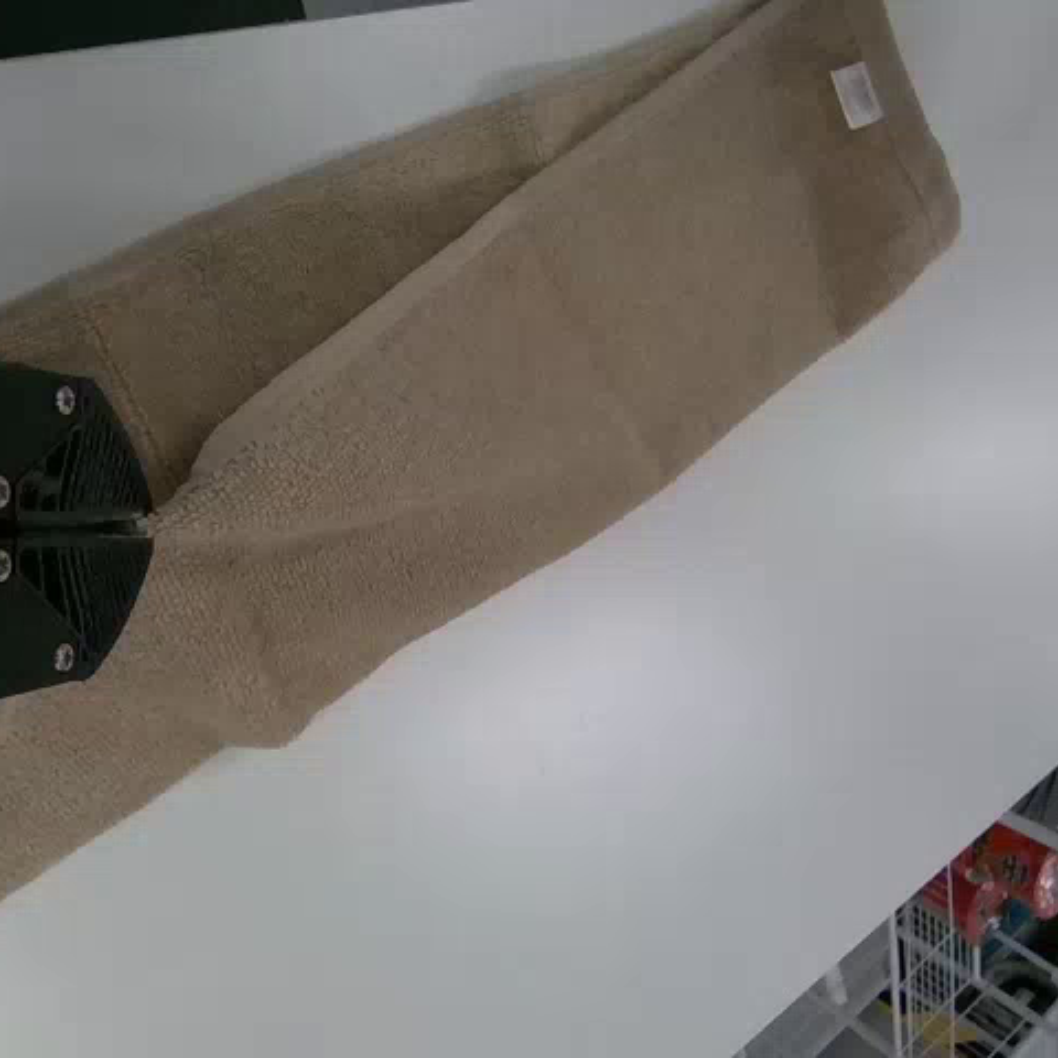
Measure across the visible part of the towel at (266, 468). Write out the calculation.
Physical size ≈ 17.7 cm
Edges: (127, 249), (387, 658)
Size in pixels = sqrt((387 - 127)^2 + (658 - 249)^2) = 485 px
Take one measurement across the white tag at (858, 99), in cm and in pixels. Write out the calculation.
Physical size ≈ 2.9 cm
Edges: (847, 66), (867, 124)
Size in pixels = sqrt((867 - 847)^2 + (124 - 66)^2) = 61 px
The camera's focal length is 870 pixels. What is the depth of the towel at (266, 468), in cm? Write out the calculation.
Distance from the camera = focal length * physical size / size in pixels = 870 * 17.7 / 485 = 31.8 cm
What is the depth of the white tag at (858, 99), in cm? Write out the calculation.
Distance from the camera = focal length * physical size / size in pixels = 870 * 2.9 / 61 = 41.4 cm
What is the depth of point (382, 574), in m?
0.334
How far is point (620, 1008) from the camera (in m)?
0.473
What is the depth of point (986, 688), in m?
0.613
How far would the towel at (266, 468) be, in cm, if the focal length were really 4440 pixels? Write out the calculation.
Distance from the camera = focal length * physical size / size in pixels = 4440 * 17.7 / 485 = 162.0 cm
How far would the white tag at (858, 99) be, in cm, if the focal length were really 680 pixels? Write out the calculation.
Distance from the camera = focal length * physical size / size in pixels = 680 * 2.9 / 61 = 32.3 cm
